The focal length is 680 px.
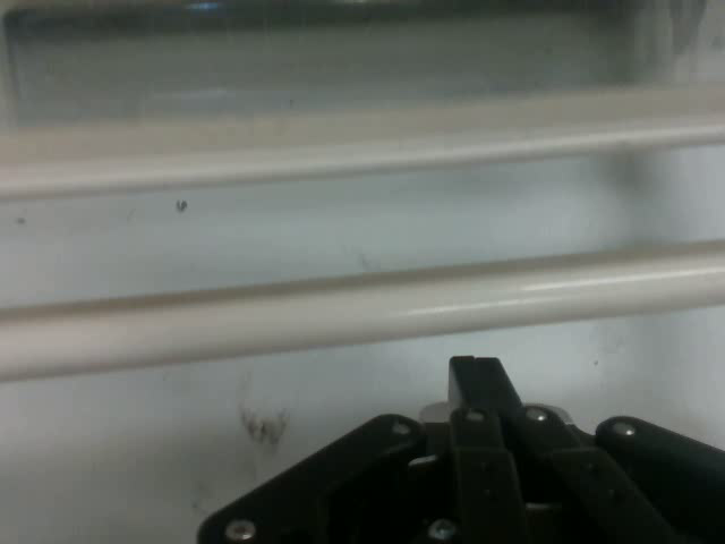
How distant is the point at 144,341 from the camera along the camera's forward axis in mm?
178

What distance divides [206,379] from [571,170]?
0.212 meters

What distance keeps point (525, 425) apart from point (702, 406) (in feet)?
0.690

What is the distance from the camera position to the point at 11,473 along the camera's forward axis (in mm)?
277

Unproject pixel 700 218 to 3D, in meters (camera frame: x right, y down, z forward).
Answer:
(0.172, -0.027, 0.353)

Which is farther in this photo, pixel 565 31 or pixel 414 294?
pixel 565 31

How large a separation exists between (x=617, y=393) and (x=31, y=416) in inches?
9.93

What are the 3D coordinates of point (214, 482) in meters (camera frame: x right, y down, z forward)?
(-0.060, 0.086, 0.280)

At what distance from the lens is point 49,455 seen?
0.282m

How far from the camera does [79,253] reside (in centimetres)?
32.5

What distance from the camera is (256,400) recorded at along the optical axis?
0.296 meters

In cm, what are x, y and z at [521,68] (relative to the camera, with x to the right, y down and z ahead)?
(9.0, -11.5, 39.2)

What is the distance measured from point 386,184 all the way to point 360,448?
238 millimetres

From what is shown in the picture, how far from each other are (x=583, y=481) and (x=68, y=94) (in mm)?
349

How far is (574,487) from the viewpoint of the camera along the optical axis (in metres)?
0.107

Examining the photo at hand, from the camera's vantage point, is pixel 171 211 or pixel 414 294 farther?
pixel 171 211

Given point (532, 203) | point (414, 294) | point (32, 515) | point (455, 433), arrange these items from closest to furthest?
1. point (455, 433)
2. point (414, 294)
3. point (32, 515)
4. point (532, 203)

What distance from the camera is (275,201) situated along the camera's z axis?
13.46 inches

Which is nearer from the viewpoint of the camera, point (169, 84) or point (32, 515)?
point (32, 515)

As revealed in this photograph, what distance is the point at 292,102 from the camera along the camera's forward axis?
1.224 ft

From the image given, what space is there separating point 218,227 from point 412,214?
0.316 feet

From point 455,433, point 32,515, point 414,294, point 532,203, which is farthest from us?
point 532,203

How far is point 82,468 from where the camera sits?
0.280 m
